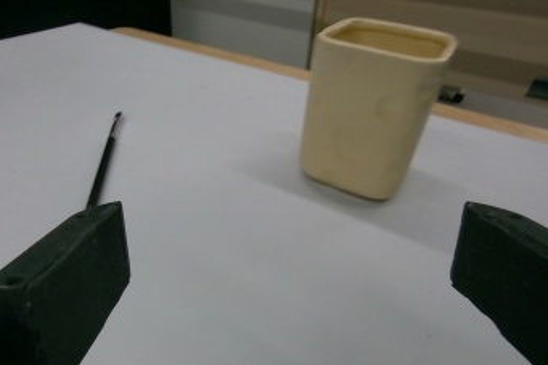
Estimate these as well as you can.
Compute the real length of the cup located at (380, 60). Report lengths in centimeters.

12.8 centimeters

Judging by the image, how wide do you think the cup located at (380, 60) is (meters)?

0.076 meters

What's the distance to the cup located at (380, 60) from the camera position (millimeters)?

202 millimeters

